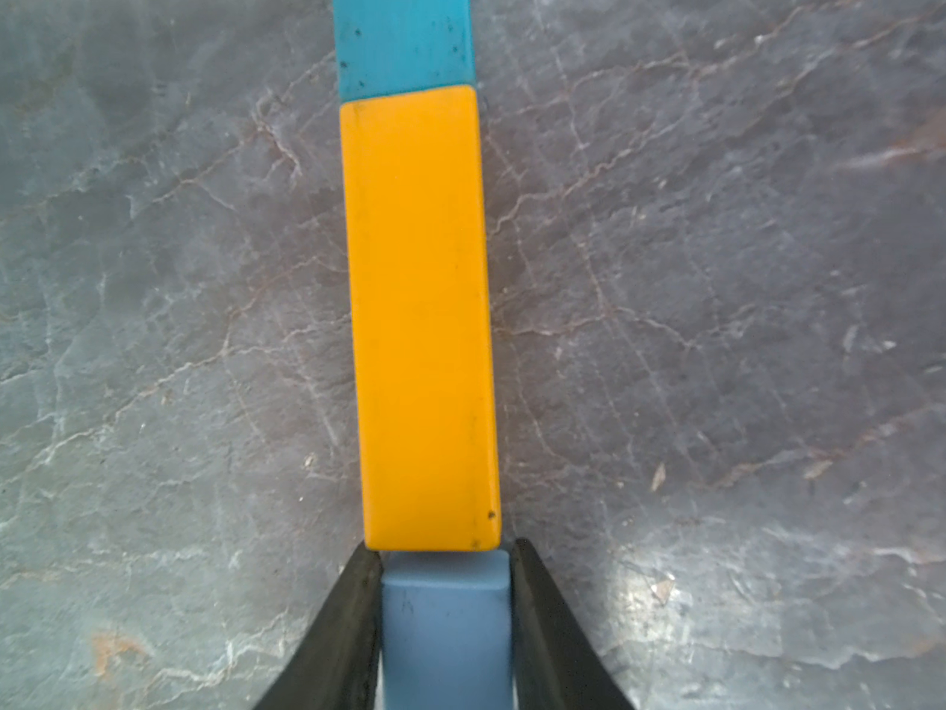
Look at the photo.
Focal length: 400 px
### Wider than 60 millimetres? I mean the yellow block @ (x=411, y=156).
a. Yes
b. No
b. No

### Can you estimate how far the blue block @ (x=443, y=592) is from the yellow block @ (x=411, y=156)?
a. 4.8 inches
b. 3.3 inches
b. 3.3 inches

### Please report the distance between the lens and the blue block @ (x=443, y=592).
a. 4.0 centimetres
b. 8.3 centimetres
b. 8.3 centimetres

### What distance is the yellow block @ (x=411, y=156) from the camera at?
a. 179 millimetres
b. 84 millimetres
b. 84 millimetres

